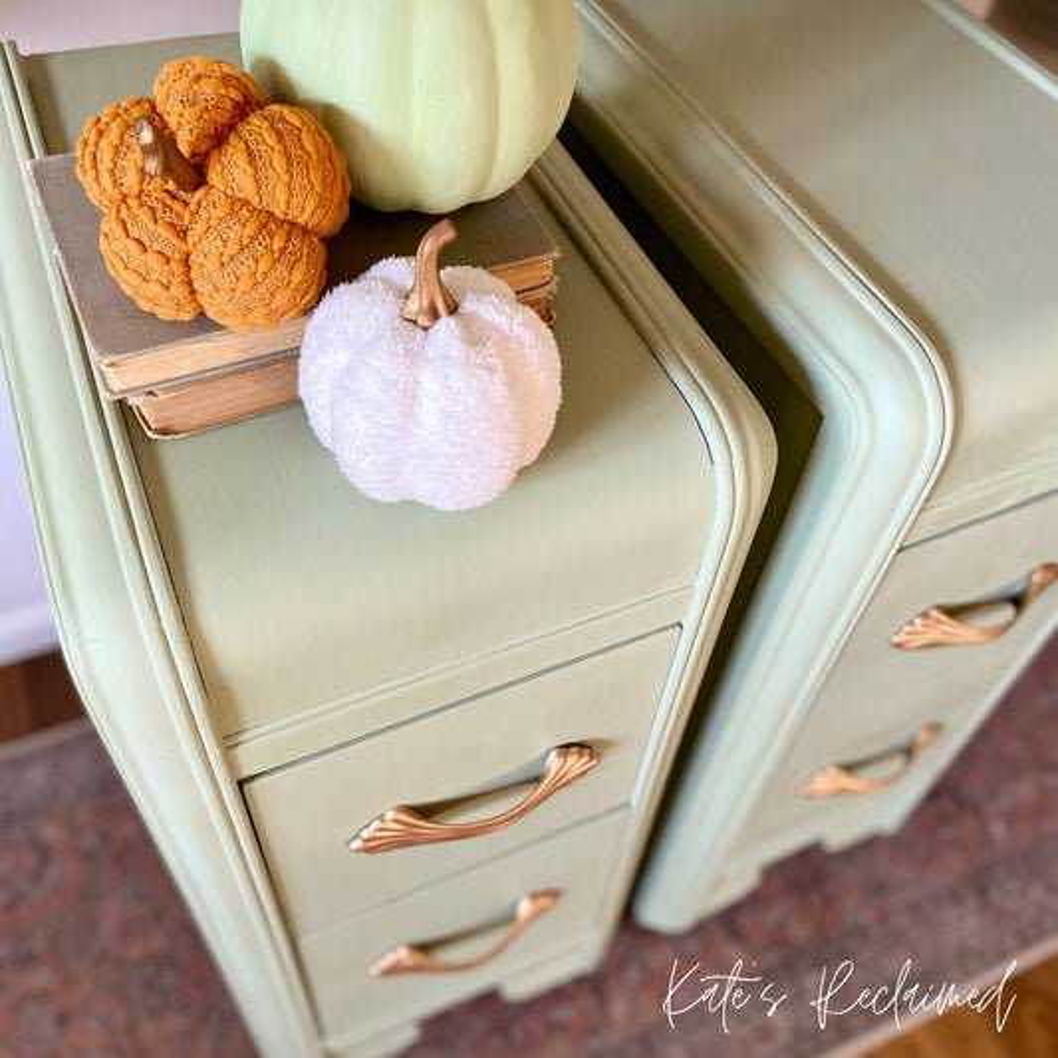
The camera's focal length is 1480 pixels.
need width of the old hardcover book near x=213, y=346
Use mm. Return JSON.
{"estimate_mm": 135}
Can u tell how long the old hardcover book near x=213, y=346 is
Use mm. Return JSON.
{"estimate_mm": 198}
Can the hand, opened 170 mm, get around the orange knit pumpkin near x=233, y=207? Return JSON.
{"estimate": true}
Would the white fuzzy pumpkin near x=429, y=382 make it through a 200 mm-wide passage? Return JSON.
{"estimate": true}
What's the range from the camera to the white fuzzy pumpkin near x=429, y=382, in mm? Return JSON.
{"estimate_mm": 561}
